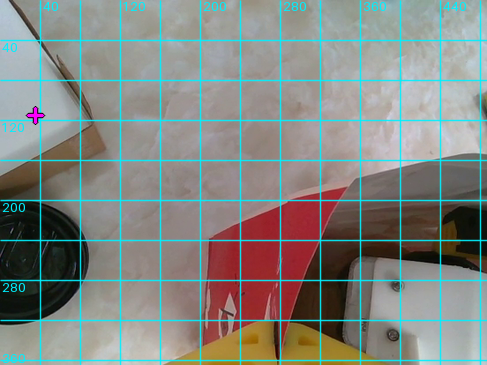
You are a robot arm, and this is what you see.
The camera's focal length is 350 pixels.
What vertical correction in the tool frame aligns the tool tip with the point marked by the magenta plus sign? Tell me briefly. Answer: Roughly 1.0 inches up.
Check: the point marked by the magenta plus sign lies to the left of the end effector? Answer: yes
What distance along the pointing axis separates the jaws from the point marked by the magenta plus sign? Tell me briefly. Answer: The point marked by the magenta plus sign: 7.5 inches.
